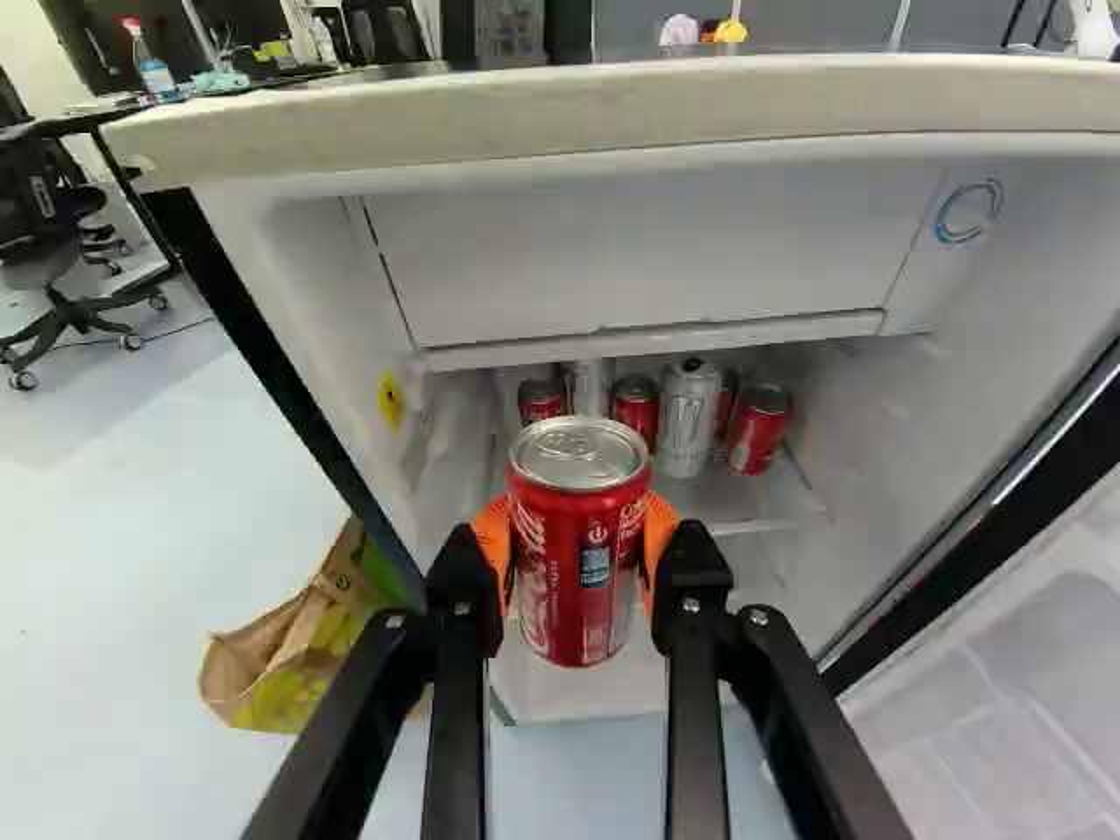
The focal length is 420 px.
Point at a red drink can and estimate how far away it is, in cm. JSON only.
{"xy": [636, 392], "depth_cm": 48.8}
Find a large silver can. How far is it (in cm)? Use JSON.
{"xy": [690, 384], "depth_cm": 42.7}
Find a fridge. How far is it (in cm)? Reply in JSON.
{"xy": [916, 279], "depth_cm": 27.9}
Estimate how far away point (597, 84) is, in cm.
13.3
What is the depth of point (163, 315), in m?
1.921
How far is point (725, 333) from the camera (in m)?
0.301
